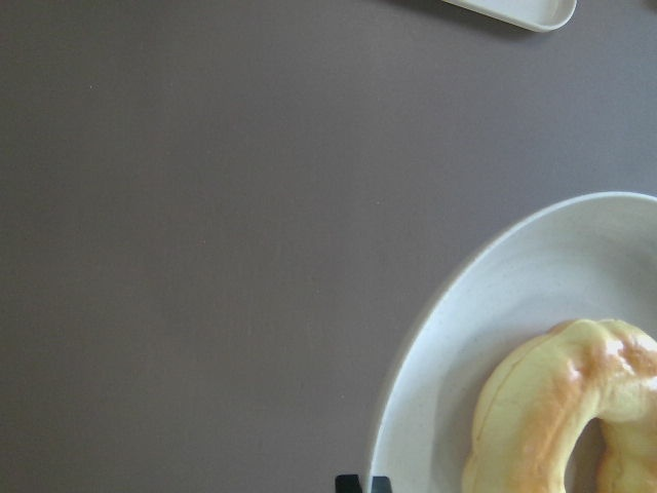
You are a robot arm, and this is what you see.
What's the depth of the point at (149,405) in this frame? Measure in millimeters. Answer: 301 millimeters
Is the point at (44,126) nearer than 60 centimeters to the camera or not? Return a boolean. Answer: True
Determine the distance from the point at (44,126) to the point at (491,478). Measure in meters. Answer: 0.303 meters
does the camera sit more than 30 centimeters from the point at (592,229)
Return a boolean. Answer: False
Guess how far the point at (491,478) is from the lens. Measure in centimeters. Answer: 15.9 centimeters
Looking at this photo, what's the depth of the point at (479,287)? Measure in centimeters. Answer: 17.9 centimeters
